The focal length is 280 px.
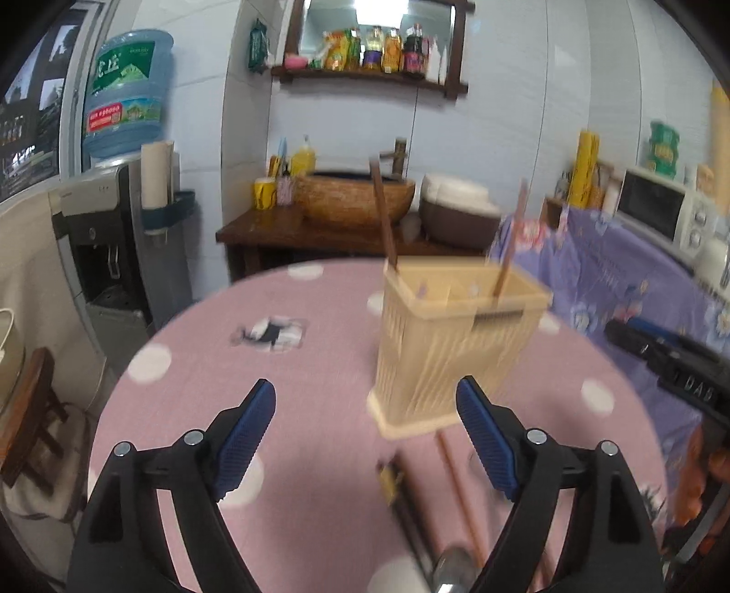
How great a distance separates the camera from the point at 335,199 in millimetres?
719

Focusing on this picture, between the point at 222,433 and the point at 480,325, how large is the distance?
180mm

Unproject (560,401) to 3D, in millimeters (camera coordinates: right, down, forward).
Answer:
(272, 132, 305)

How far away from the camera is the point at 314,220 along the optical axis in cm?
81.2

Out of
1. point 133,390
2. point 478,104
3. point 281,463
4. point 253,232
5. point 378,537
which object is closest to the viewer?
point 378,537

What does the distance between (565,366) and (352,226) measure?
0.64m

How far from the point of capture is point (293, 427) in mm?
256

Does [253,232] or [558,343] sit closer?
[558,343]

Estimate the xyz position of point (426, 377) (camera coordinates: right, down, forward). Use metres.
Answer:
(0.049, 0.056, 0.215)

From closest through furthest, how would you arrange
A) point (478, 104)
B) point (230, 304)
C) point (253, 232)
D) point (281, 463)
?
point (281, 463)
point (230, 304)
point (253, 232)
point (478, 104)

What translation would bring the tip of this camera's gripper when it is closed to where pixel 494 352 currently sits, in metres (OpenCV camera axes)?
(0.112, 0.006, 0.093)

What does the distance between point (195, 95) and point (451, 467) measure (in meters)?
1.03

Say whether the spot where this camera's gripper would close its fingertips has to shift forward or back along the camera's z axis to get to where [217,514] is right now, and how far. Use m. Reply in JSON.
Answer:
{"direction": "back", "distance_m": 0.086}

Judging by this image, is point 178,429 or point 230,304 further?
point 230,304

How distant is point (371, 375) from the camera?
33.2 cm

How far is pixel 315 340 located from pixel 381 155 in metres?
0.81

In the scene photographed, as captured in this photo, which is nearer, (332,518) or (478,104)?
(332,518)

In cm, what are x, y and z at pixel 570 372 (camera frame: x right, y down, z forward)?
(33.2, 10.7, 35.6)

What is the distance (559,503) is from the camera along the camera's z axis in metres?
0.18

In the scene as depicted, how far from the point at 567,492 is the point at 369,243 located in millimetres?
690

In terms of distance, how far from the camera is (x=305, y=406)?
0.921ft

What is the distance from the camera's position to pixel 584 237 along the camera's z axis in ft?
2.70

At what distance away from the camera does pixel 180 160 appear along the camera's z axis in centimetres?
64.3

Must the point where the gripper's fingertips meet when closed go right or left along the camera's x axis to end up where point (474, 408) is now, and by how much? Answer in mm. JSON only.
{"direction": "right", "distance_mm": 40}

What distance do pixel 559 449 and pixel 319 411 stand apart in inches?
9.90

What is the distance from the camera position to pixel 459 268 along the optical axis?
0.25m

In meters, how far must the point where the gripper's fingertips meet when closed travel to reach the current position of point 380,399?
0.15
